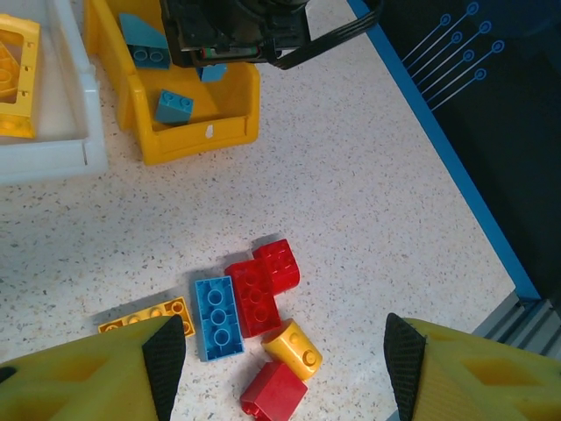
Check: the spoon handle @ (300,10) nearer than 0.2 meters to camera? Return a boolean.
I can't spot any spoon handle.
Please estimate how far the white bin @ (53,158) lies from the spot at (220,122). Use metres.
0.141 meters.
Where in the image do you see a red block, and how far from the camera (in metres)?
(273,390), 0.266 meters
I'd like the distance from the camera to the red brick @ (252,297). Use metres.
0.300 meters.
